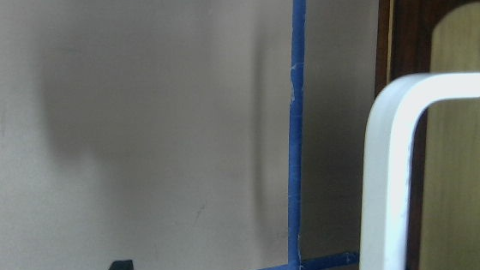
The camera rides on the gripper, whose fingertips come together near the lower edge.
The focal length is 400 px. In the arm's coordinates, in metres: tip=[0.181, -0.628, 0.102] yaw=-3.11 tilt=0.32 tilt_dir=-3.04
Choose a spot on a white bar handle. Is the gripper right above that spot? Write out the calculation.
White bar handle: at (399, 105)
Spot straight below the gripper: (191, 198)
Offset right in the picture ≈ 0.051 m
Offset up in the picture ≈ 0.064 m
Picture right, in the arm's axes = (cos(yaw), sin(yaw)) = (cos(-3.11), sin(-3.11)) = (-1.000, -0.032)
Picture up, in the arm's axes = (-sin(yaw), cos(yaw)) = (0.032, -1.000)
Move = offset right × picture right + offset up × picture up = 0.051 × (-1.000, -0.032) + 0.064 × (0.032, -1.000) = (-0.049, -0.066) m
New position = tip + move = (0.181, -0.628) + (-0.049, -0.066) = (0.132, -0.694) m
Length of the move = √((-0.049)² + (-0.066)²) = 0.082 m
Lined up (within 0.02 m)? 0.082 ≥ 0.02, so no
